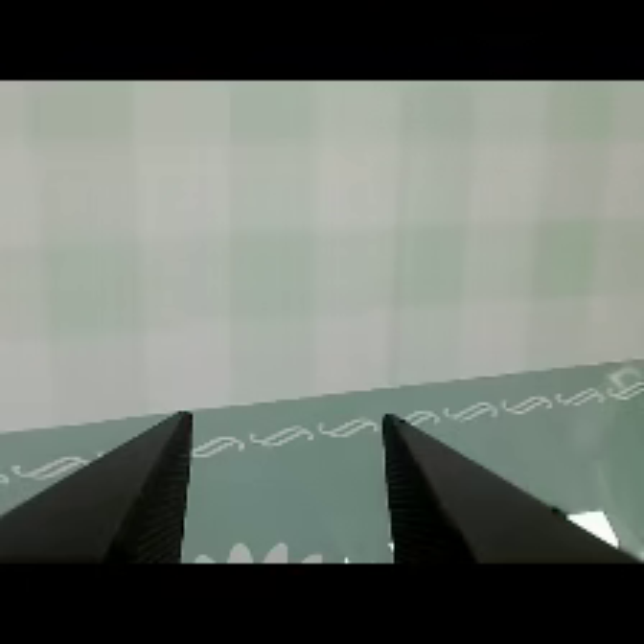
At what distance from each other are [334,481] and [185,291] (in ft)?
0.41

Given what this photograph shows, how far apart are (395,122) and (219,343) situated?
12.7 cm

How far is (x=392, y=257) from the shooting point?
32.9cm

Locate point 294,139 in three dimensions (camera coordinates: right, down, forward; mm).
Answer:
(-2, -84, 298)

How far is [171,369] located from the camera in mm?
309

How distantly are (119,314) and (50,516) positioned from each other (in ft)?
0.74

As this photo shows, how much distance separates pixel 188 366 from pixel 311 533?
113mm

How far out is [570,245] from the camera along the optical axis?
360mm

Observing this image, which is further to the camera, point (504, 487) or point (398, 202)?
point (398, 202)

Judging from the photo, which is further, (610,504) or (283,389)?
(610,504)

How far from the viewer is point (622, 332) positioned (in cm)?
38.7

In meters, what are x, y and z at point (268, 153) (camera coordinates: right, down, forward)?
(-0.013, -0.077, 0.296)

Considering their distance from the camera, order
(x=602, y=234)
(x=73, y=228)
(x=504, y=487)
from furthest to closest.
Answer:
(x=602, y=234) > (x=73, y=228) > (x=504, y=487)

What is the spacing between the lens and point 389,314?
337mm

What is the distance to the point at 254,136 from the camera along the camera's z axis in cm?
29.2

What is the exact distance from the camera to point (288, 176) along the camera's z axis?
302mm

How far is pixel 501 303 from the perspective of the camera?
1.169 feet

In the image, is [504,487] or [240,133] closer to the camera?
[504,487]

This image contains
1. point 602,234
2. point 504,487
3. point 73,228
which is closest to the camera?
point 504,487

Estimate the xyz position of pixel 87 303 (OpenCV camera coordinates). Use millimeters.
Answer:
(-89, -13, 290)

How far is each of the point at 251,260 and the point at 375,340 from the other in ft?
0.25

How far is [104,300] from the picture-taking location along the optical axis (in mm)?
292

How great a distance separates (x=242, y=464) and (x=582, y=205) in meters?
0.22
